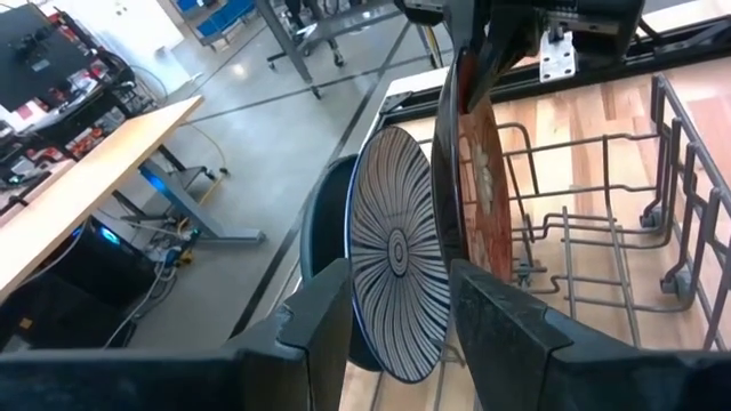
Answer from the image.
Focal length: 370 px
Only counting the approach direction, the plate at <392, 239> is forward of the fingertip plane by 0.194 m.
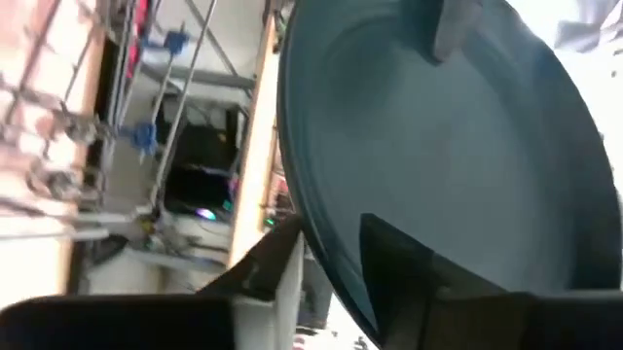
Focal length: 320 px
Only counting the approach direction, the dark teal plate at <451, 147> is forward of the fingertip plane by 0.075 m.
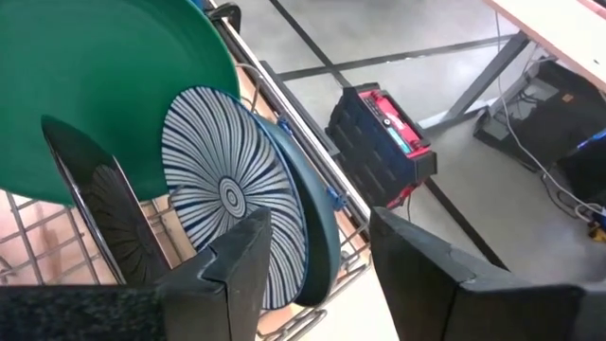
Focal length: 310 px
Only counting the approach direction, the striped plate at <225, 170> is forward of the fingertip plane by 0.175 m.
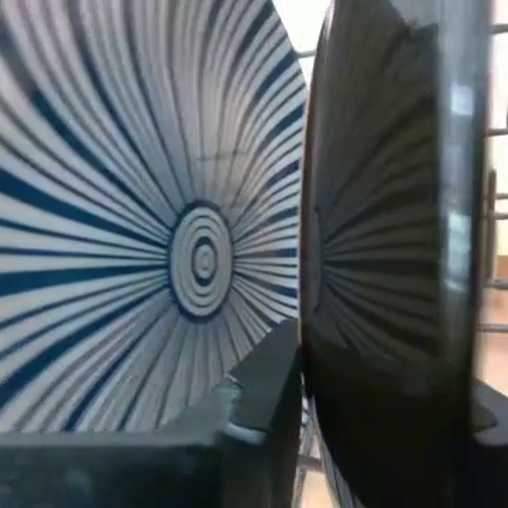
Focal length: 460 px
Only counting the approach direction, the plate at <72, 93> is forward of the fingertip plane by 0.012 m.
